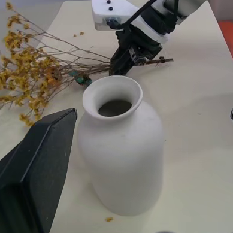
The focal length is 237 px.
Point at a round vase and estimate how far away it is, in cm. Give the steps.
Position in the image: (119, 148)
Edge pixels: (78, 146), (163, 146)
Apparent span = 163 - 78 = 85 px
True span ≈ 6.9 cm
Depth = focal length × true span / apparent span = 237 × 6.9 / 85 = 19.2 cm
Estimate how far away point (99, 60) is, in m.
0.433
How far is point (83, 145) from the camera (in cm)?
18.7
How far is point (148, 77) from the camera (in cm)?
39.2
